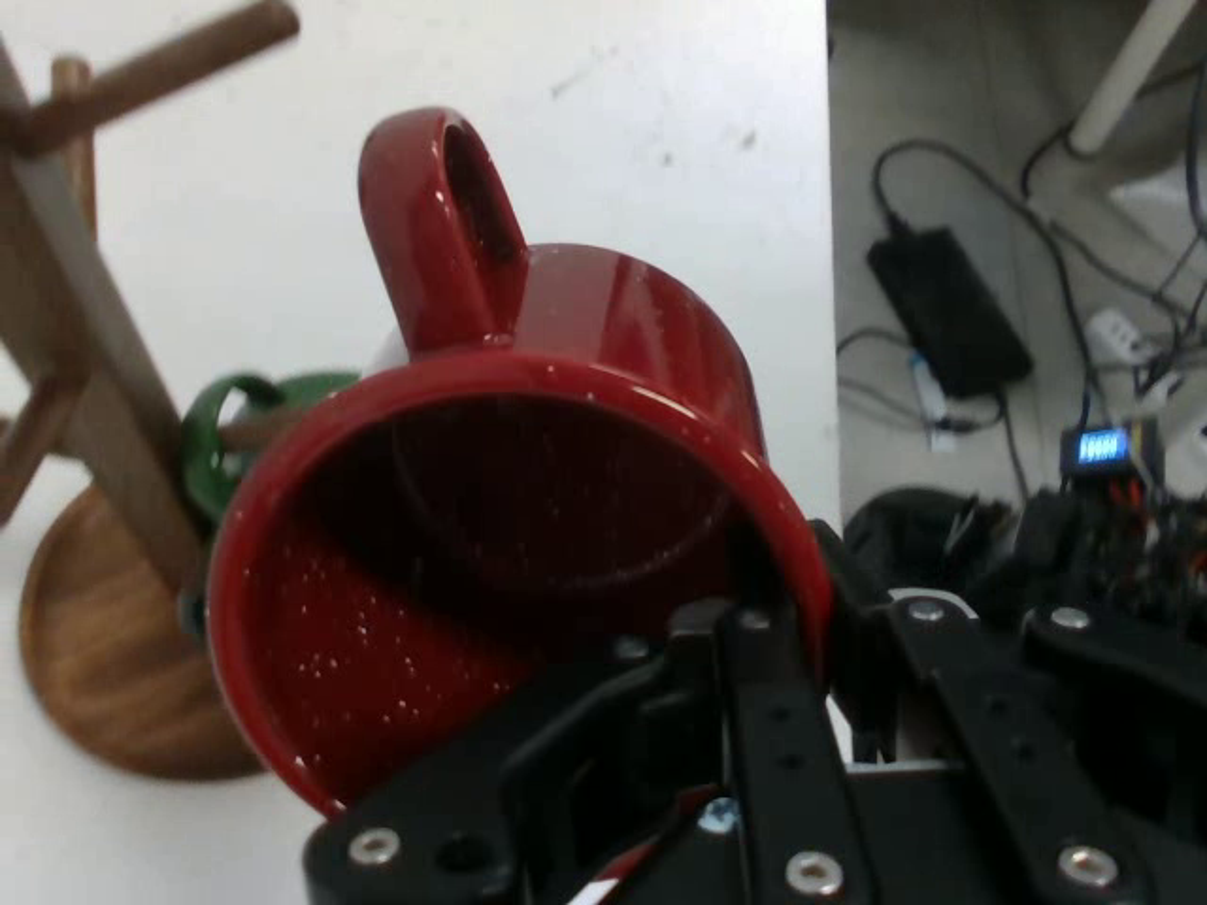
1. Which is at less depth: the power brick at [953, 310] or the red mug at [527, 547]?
red mug
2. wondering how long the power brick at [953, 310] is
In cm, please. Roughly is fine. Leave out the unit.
20
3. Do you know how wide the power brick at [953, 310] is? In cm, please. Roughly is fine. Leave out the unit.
10
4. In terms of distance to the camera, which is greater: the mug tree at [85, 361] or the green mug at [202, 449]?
green mug
